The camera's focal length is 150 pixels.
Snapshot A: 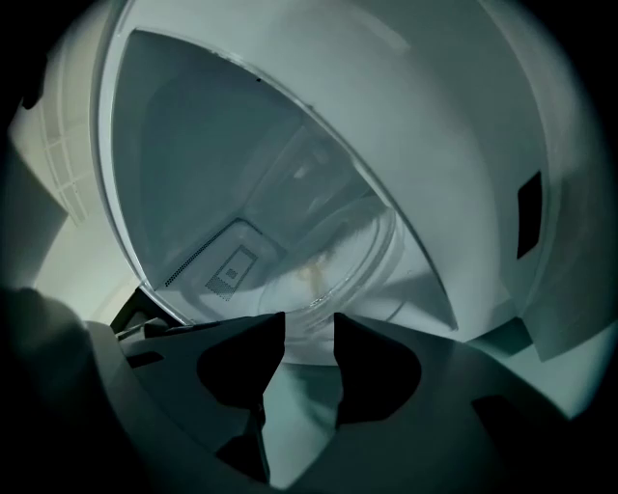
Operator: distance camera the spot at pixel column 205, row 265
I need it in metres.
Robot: 0.243 meters
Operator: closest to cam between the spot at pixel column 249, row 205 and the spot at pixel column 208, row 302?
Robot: the spot at pixel column 208, row 302
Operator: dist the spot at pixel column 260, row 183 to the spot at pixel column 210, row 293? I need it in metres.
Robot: 0.241 meters
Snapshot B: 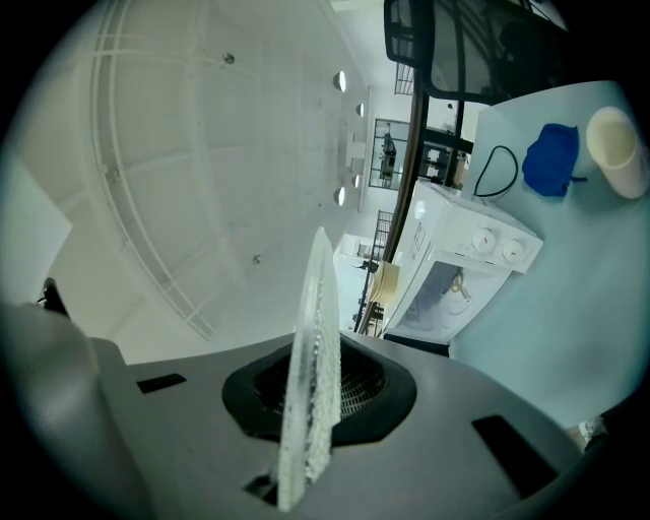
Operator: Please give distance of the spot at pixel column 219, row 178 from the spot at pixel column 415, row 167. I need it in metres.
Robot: 2.745 meters
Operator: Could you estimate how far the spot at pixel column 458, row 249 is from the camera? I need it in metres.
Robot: 0.240 meters
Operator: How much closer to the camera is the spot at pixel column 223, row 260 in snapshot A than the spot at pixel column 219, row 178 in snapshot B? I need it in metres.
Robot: 1.789 meters
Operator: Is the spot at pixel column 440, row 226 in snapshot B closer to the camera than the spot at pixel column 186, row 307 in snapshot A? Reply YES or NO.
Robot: NO
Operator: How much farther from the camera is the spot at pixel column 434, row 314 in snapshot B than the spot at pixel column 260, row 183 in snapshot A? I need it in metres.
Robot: 0.197 meters
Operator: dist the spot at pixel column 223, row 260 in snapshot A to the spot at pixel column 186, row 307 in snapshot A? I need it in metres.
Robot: 0.122 meters
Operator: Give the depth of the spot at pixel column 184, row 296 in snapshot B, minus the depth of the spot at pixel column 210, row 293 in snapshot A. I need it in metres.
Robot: 1.609 meters
